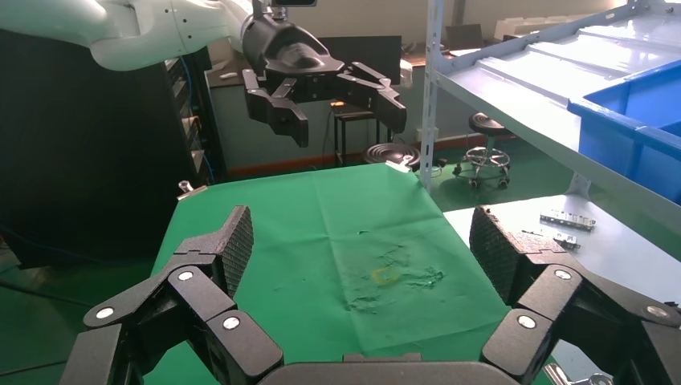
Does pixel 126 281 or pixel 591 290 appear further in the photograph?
pixel 126 281

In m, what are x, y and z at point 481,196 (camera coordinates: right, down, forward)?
(0.867, -0.002, 2.189)

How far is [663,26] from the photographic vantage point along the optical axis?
2.165ft

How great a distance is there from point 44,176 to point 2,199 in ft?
0.70

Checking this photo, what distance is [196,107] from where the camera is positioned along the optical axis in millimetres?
1965

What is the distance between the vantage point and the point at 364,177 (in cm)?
86.0

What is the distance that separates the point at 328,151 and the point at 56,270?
1.69 m

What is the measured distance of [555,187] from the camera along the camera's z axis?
225.3 centimetres

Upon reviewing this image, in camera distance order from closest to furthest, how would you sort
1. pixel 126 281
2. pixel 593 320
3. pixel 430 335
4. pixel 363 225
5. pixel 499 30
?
1. pixel 593 320
2. pixel 430 335
3. pixel 363 225
4. pixel 126 281
5. pixel 499 30

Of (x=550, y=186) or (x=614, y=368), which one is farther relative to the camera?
(x=550, y=186)

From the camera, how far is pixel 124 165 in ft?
5.15

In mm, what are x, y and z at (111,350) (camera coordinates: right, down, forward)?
(-50, 33, 75)

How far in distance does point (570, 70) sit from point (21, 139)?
190.2 cm

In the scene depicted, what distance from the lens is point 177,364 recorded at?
0.47 metres

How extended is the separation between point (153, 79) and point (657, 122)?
5.216ft

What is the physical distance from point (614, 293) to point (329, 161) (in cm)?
246.2

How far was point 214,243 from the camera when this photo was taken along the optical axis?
12.0cm

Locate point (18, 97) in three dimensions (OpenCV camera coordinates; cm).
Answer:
(-126.1, -38.6, 135.1)

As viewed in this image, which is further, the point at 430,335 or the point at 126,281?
the point at 126,281

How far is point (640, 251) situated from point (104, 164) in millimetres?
1903

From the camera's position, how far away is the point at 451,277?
0.58 metres

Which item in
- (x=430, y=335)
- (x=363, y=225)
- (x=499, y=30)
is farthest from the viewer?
(x=499, y=30)

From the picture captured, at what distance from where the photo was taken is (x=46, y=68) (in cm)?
132.6
